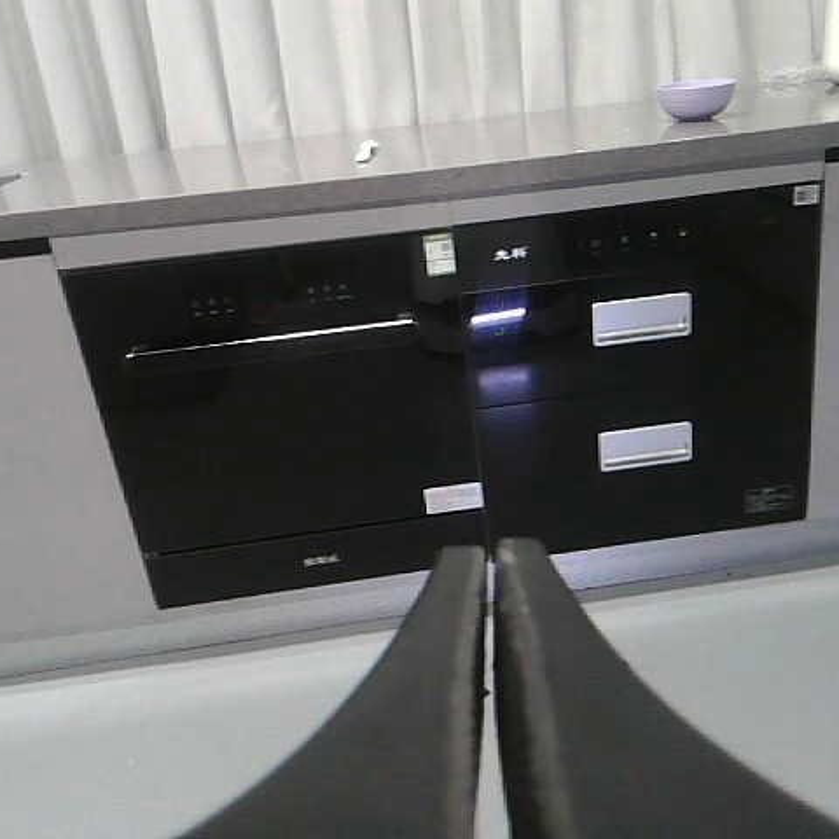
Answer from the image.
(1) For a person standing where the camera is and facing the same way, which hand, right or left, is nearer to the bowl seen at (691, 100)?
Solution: right
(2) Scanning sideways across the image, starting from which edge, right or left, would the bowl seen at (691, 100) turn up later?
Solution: left
